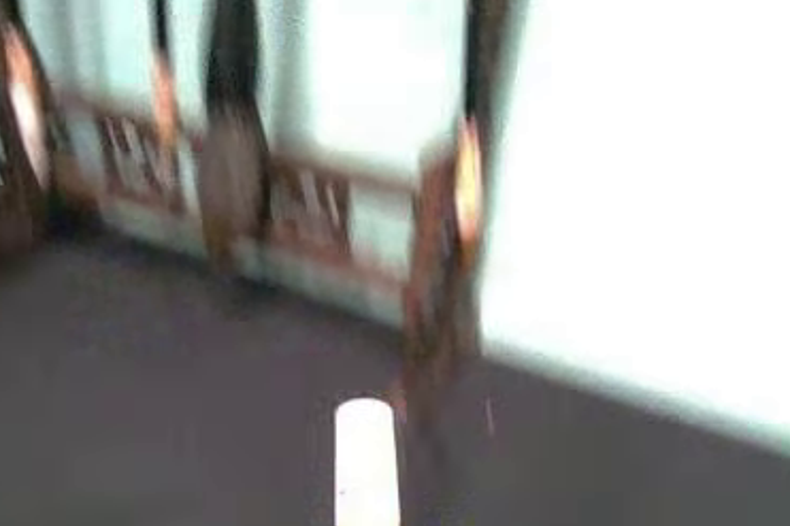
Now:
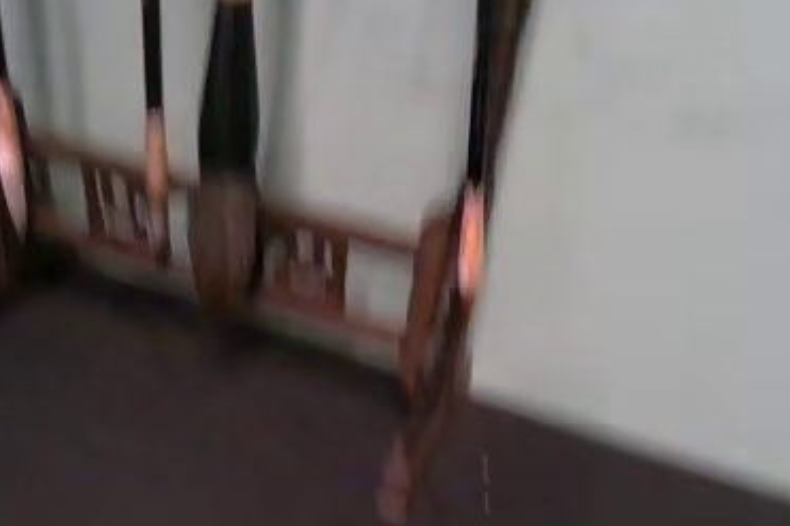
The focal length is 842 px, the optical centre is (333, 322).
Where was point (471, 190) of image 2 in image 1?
[465, 123]
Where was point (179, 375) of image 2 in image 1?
[191, 324]
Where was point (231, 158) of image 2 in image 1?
[233, 98]
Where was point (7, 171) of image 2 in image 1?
[27, 121]
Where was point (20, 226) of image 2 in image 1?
[42, 178]
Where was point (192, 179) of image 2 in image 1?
[201, 124]
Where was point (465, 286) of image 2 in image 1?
[463, 225]
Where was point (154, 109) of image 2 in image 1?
[160, 51]
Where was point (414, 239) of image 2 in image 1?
[411, 177]
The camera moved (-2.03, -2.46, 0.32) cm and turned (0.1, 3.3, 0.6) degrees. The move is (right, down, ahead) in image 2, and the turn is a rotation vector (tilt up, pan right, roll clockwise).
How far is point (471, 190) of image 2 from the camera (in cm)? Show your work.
In image 1: (465, 123)
Lens distortion: small
Corrected for the turn = (465, 123) rotated by (-0.1, -3.3, -0.6) degrees = (414, 125)
Disparity in y = 125 − 190 = -65 px
Pixels from centre = 125 − 322 = -197 px
Depth = (focal length × move down − pixels from centre × move ahead) ÷ disparity = (842 × (-2.46) − (-197) × 0.32) ÷ (-65) = (-2071.32 − (-63.04)) ÷ (-65) = -2008.28 ÷ (-65) = 30.9 cm
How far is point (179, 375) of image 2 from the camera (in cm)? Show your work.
In image 1: (191, 324)
Lens distortion: small
Corrected for the turn = (191, 324) rotated by (-0.1, -3.3, -0.6) degrees = (141, 327)
Disparity in y = 327 − 375 = -48 px
Pixels from centre = 327 − 322 = 5 px
Depth = (focal length × move down − pixels from centre × move ahead) ÷ disparity = (842 × (-2.46) − 5 × 0.32) ÷ (-48) = (-2071.32 − 1.6) ÷ (-48) = -2072.92 ÷ (-48) = 43.2 cm
